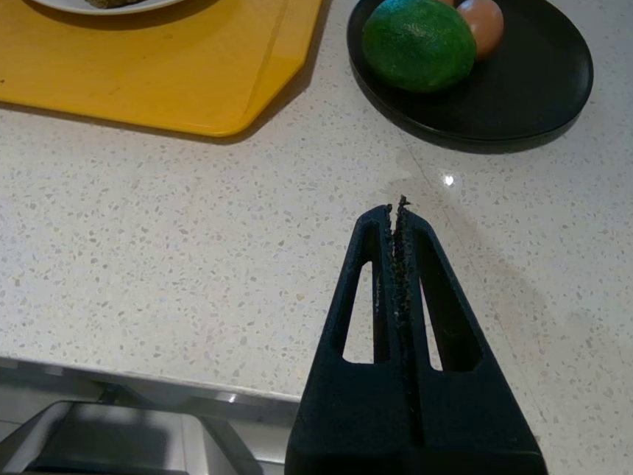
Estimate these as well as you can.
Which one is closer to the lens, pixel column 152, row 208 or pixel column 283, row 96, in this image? Closer: pixel column 152, row 208
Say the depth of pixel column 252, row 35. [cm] Estimated at 37.4 centimeters.
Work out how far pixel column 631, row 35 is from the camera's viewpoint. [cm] Maybe 39.3 centimeters.
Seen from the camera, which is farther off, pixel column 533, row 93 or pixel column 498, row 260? Pixel column 533, row 93 is further away.
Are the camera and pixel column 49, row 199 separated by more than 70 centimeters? No.
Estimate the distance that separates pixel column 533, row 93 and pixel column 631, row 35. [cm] It comes to 13.5 centimeters.
